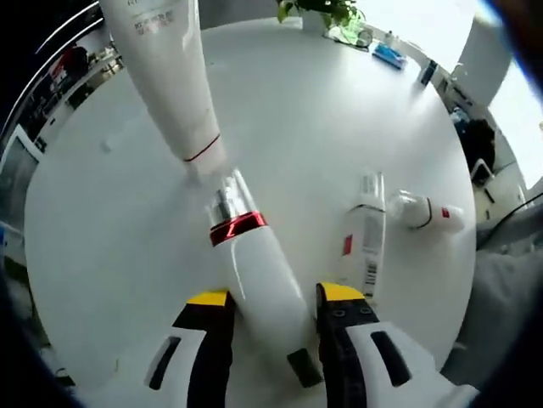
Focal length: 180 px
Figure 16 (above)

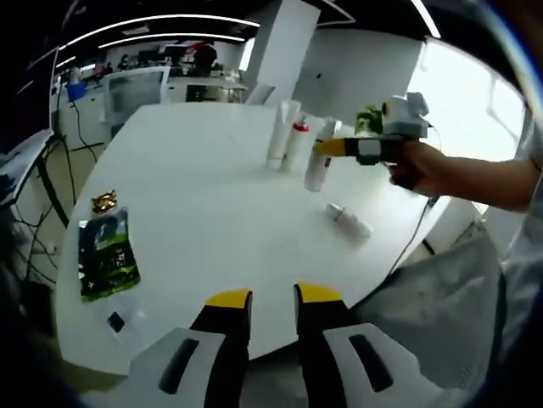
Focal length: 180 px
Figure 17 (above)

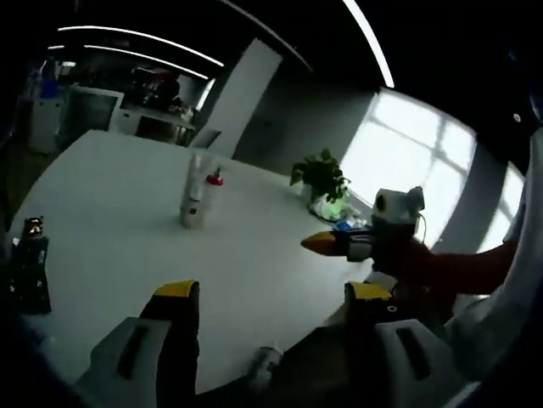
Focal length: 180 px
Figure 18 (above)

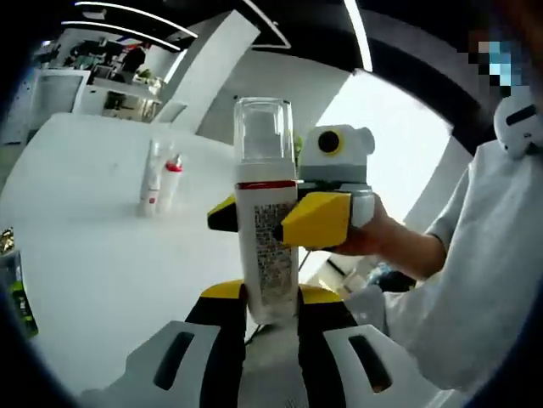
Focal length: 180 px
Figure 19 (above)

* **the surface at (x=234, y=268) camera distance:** 39 cm
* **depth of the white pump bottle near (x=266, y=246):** 9 cm
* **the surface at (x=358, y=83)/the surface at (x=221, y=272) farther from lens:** the surface at (x=358, y=83)
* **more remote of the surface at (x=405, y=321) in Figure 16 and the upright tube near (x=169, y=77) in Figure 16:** the surface at (x=405, y=321) in Figure 16
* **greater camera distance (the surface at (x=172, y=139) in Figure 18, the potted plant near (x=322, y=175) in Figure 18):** the surface at (x=172, y=139) in Figure 18
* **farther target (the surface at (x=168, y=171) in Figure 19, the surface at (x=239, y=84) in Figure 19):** the surface at (x=239, y=84) in Figure 19
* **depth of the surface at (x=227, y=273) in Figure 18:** 34 cm
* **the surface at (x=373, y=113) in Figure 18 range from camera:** 215 cm
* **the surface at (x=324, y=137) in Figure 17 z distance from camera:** 25 cm
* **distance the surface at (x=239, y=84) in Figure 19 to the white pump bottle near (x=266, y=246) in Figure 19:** 379 cm
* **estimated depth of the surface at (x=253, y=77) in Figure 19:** 282 cm
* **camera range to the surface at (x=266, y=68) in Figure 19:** 270 cm
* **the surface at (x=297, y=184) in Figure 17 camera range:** 44 cm
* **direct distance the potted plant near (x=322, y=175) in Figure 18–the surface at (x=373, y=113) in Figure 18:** 197 cm
